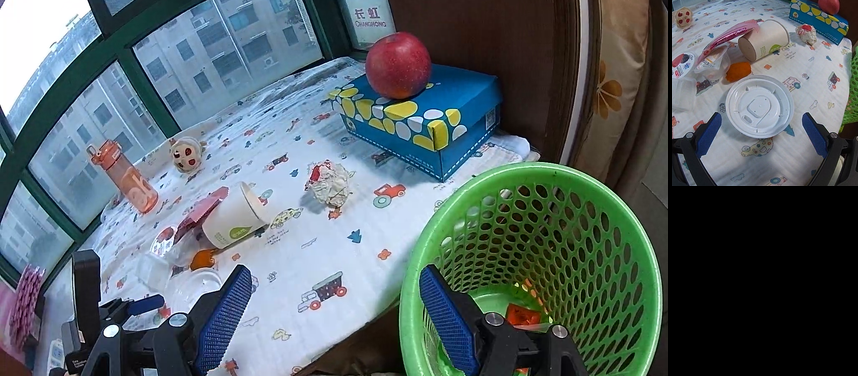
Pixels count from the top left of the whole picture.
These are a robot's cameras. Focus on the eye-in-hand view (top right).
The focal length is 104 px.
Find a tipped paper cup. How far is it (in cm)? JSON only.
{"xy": [765, 43], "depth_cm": 17.0}
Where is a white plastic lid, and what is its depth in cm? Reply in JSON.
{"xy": [759, 105], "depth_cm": 15.6}
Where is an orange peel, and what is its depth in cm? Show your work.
Location: (738, 71)
Edge pixels: (725, 77), (750, 64)
Apparent size = √((750 - 725)² + (77 - 64)²) = 28 px
Physical size ≈ 4.7 cm
Distance = focal length · physical size / apparent size = 104 · 4.7 / 28 = 17.5 cm
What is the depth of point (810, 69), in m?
0.204
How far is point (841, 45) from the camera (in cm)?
29.0
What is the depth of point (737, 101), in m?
0.151
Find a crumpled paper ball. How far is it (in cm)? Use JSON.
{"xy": [806, 33], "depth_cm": 22.5}
